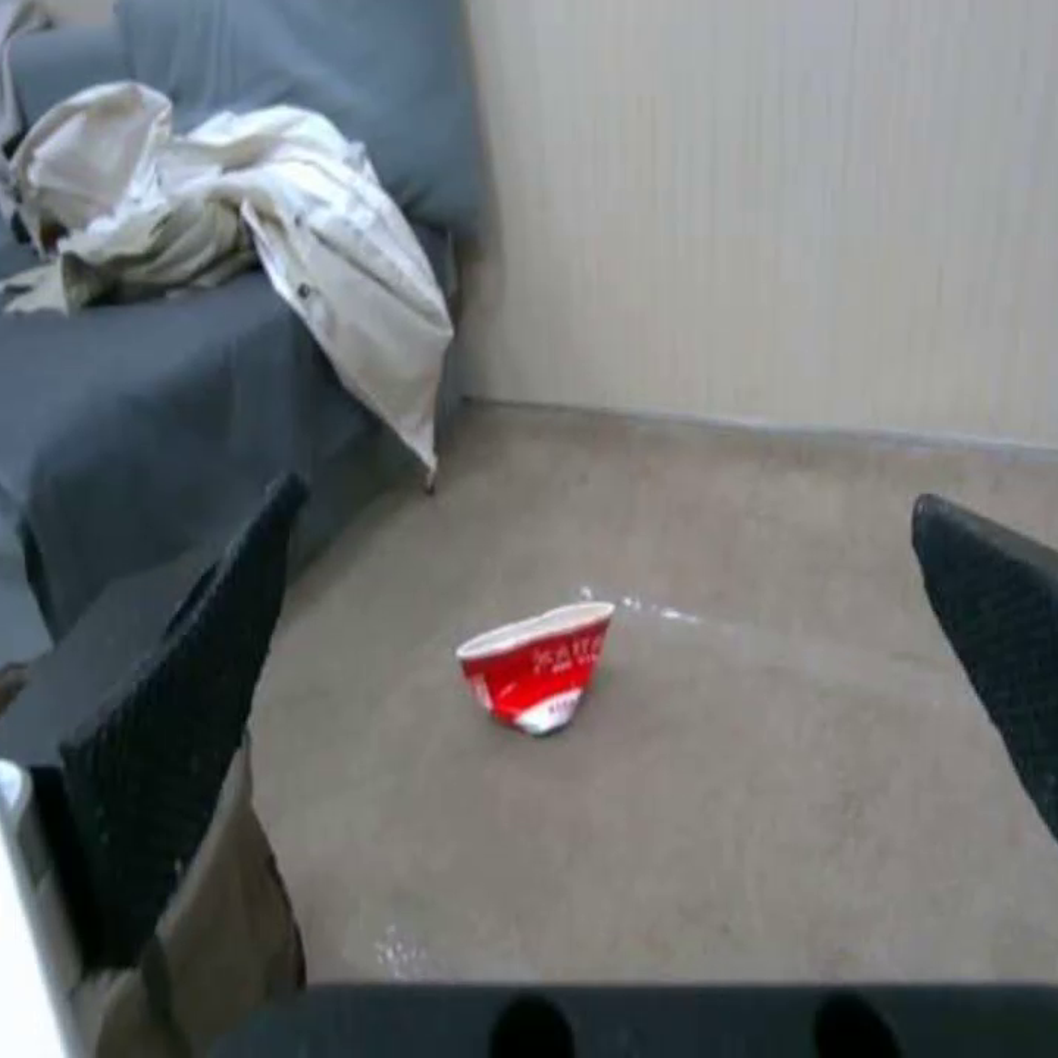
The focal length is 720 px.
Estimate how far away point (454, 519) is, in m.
1.05
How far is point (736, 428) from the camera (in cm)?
115.8
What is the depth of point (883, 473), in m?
1.01
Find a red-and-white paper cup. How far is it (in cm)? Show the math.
Pixel: (532, 666)
Opposite edges: (475, 695), (600, 655)
Apparent span = sqrt((600 - 475)^2 + (695 - 655)^2) = 131 px
Physical span ≈ 12.8 cm
Depth = focal length * physical span / apparent span = 720 * 12.8 / 131 = 70.4 cm
